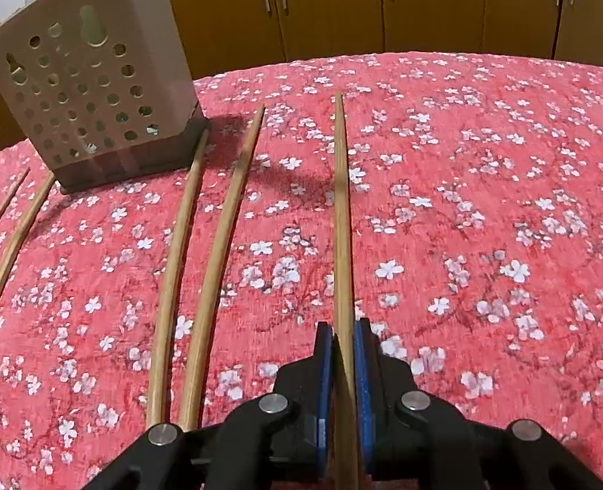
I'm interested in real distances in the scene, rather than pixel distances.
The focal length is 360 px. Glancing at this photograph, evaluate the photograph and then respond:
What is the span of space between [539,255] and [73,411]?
22.5cm

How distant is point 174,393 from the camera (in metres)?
0.13

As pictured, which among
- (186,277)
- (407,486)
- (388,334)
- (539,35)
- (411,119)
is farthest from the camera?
(539,35)

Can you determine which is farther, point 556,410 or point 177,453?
point 556,410

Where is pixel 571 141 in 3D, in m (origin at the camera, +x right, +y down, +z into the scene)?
(0.184, -0.073, 0.189)

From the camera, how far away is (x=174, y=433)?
69 mm

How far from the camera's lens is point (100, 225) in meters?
0.20

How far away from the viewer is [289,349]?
133 millimetres

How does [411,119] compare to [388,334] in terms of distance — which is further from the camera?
[411,119]

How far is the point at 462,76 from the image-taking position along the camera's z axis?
0.26 metres

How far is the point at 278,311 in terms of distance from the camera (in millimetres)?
145

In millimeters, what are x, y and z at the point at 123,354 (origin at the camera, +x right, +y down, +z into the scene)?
(-81, 48, 142)

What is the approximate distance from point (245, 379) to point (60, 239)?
0.567ft

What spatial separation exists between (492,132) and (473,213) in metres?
0.09

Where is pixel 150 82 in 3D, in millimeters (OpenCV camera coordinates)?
(-91, -93, 182)

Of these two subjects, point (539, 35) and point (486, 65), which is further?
point (539, 35)

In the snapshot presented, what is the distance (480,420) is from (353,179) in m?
0.13

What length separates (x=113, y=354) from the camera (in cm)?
14.3

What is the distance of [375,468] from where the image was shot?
0.07 metres

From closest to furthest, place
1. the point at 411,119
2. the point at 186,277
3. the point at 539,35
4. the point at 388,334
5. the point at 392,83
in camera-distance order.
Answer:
the point at 388,334, the point at 186,277, the point at 411,119, the point at 392,83, the point at 539,35

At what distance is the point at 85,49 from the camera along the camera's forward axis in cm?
15.7

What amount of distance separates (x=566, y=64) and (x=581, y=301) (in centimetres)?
32.4

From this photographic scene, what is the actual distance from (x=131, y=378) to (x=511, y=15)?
1622 mm
